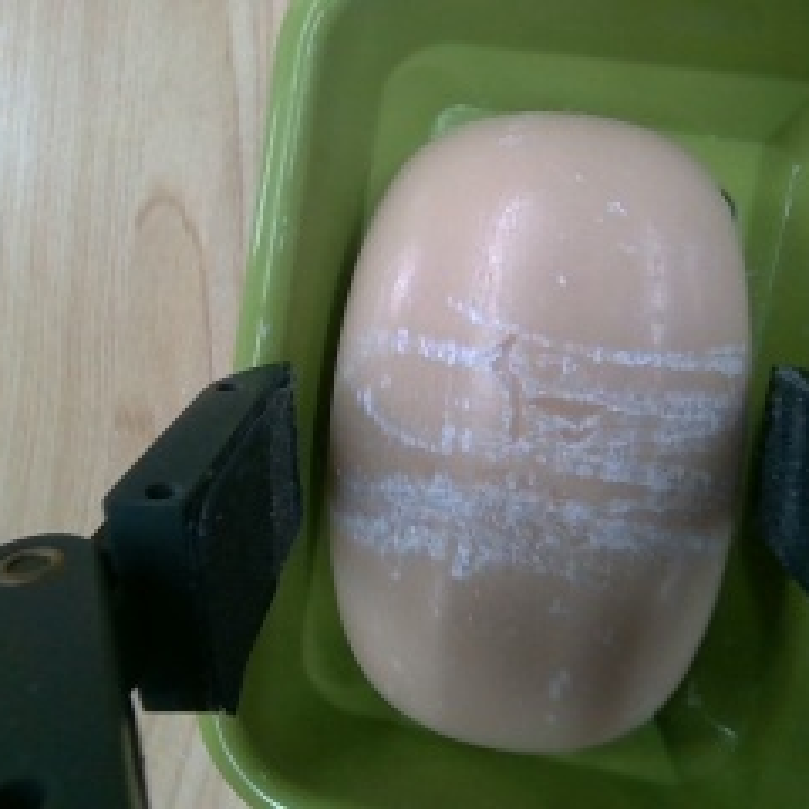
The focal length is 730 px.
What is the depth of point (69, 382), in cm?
14.6
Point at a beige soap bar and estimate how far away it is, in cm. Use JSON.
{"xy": [541, 362], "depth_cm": 7.9}
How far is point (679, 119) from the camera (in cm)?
11.3
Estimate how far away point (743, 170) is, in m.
0.114
